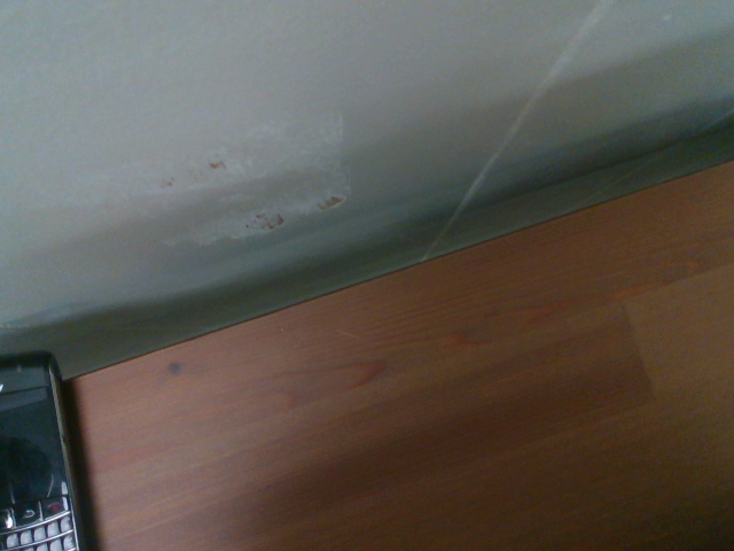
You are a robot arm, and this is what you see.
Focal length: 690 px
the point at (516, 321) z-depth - 30.3 cm
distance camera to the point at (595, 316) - 30.4 cm
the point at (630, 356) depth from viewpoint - 30.3 cm
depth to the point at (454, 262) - 30.4 cm
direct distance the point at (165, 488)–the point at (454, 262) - 15.6 cm
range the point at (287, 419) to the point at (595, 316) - 14.1 cm
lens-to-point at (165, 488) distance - 29.5 cm
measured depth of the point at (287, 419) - 29.8 cm
